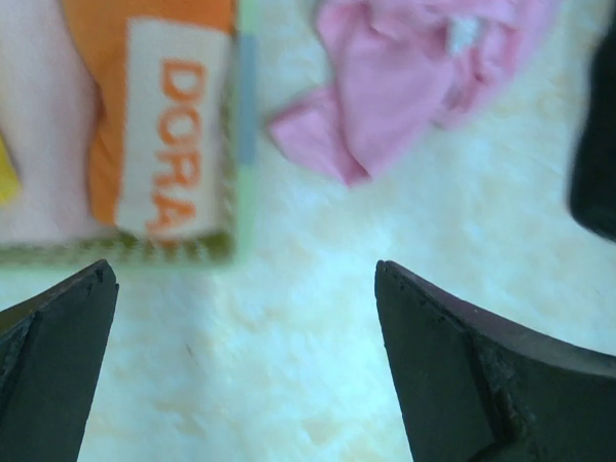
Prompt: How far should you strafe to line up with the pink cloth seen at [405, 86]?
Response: It's 11.4 cm right.

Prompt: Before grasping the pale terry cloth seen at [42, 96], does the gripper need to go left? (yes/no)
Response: yes

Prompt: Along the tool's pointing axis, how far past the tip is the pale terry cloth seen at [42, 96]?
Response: 14.1 cm forward.

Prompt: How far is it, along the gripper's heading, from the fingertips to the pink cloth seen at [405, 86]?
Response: 19.1 cm.

